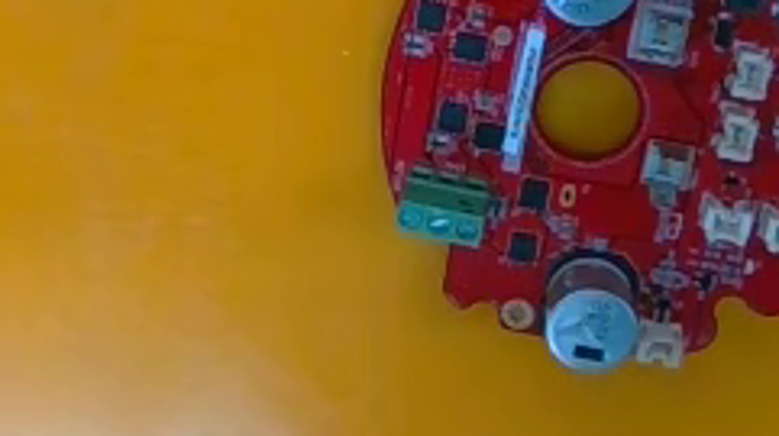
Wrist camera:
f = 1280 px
Find the true width of the green terminal block seen at x=428, y=205. Measure in centimetres. 1.5 centimetres.
